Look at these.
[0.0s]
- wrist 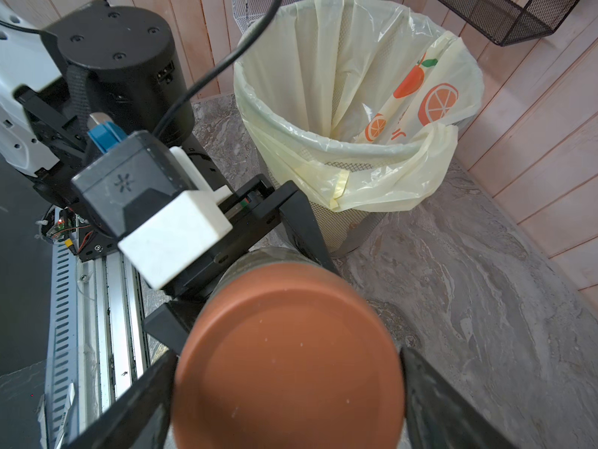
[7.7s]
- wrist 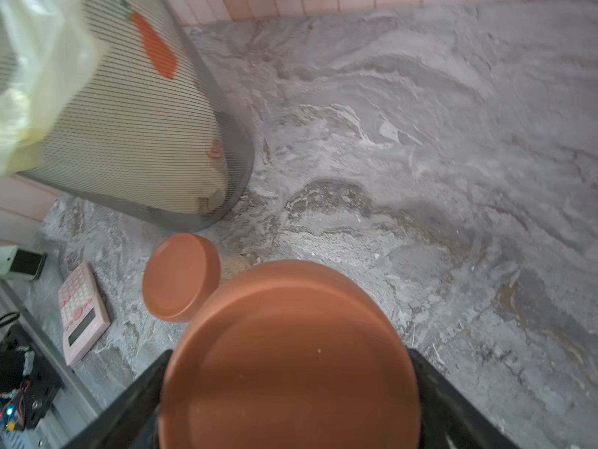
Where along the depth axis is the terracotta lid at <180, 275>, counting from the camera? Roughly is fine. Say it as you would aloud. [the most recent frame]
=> two hundred forty-six millimetres
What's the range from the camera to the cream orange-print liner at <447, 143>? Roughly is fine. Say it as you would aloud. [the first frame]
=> two hundred twelve millimetres
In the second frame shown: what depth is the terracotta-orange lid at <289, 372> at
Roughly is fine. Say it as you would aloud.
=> seventy-eight millimetres
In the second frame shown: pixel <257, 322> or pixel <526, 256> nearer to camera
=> pixel <257, 322>
